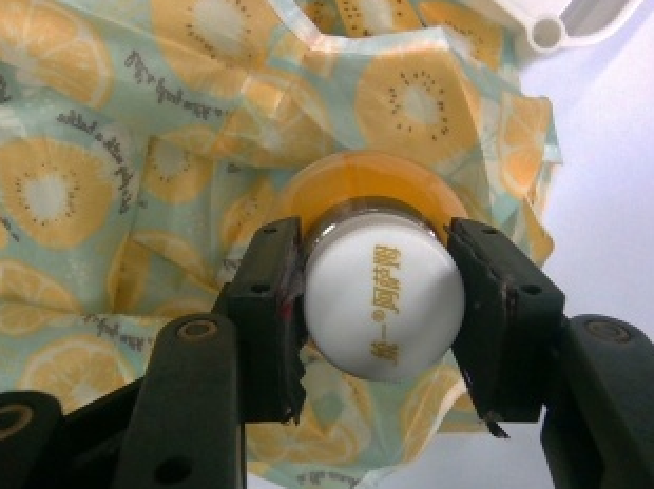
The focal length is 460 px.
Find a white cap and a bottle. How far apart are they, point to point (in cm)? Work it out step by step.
White cap: pixel (385, 285), depth ≈ 8.7 cm
Bottle: pixel (374, 205), depth ≈ 10.3 cm
Offset in the image plane ≈ 1.7 cm
Depth offset = 10.3 - 8.7 = 1.6 cm
Distance = sqrt(offset in the image plane^2 + depth offset^2) = sqrt(1.7^2 + 1.6^2) = 2.3 cm
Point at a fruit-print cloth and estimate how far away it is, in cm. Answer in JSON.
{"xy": [110, 116], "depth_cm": 17.3}
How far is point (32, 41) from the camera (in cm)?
15.0
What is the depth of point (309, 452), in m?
0.17
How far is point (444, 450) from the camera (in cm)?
26.6
